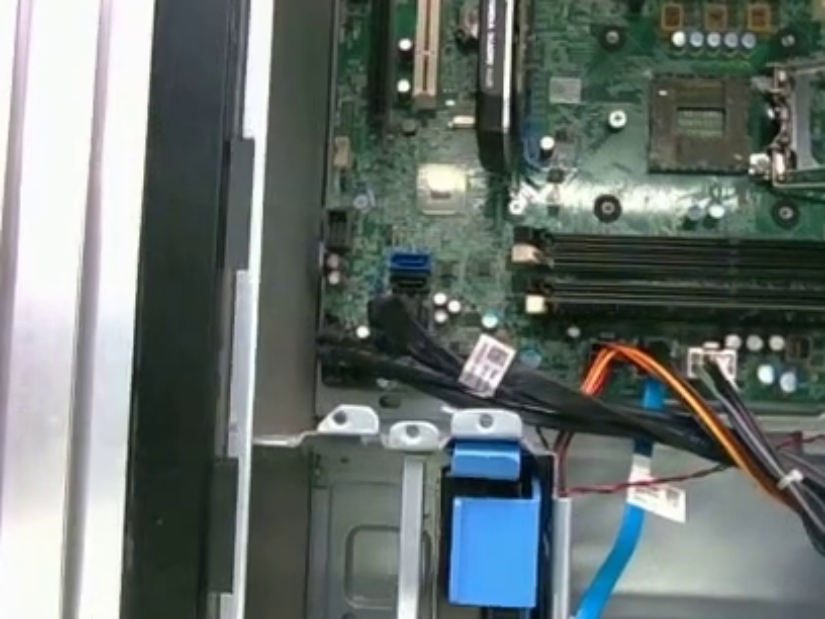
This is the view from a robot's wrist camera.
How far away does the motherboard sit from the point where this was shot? Approximately 34.3 cm.
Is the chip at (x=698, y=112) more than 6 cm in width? No.
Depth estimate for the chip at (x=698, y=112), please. Approximately 34.1 cm.
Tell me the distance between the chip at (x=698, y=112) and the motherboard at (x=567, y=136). Approximately 5.7 cm.
